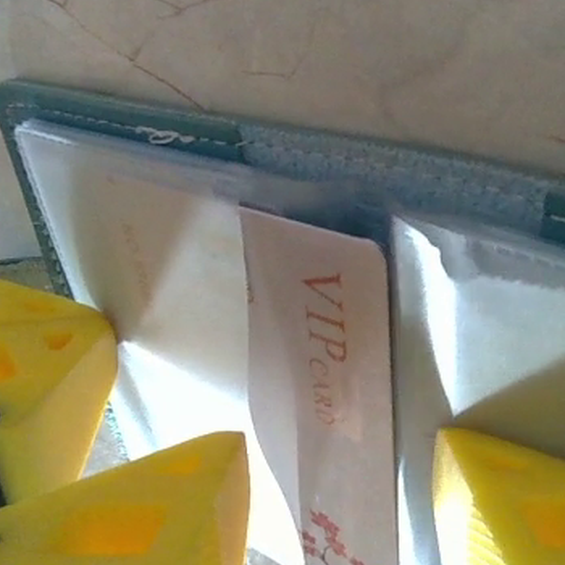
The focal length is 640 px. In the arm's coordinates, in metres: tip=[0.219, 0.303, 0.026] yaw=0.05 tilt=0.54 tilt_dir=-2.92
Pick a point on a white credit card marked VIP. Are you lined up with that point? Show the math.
White credit card marked VIP: at (330, 368)
Spot straight below the gripper: (362, 429)
Gap right in the picture ~ -0.007 m
Gap up in the picture ~ 0.009 m
Picture right, in the arm's axes = (cos(yaw), sin(yaw)) = (cos(0.05), sin(0.05)) = (0.999, 0.050)
Picture up, in the arm's axes = (-sin(yaw), cos(yaw)) = (-0.050, 0.999)
Move = gap right * picture right + gap up * picture up = -0.007 * (0.999, 0.050) + 0.009 * (-0.050, 0.999) = (-0.007, 0.009) m
Goal = tip + move = (0.219, 0.303) + (-0.007, 0.009) = (0.212, 0.312) m
Length of the move = sqrt((-0.007)**2 + 0.009**2) = 0.011 m
Lined up (within 0.02 m)? 0.011 < 0.02, so yes
